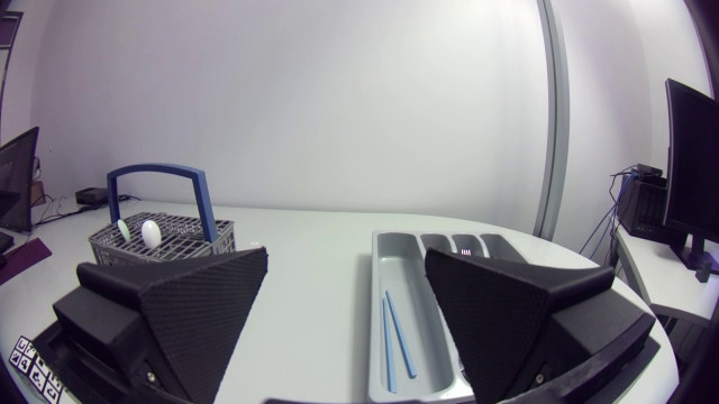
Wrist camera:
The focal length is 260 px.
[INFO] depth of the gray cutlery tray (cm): 47
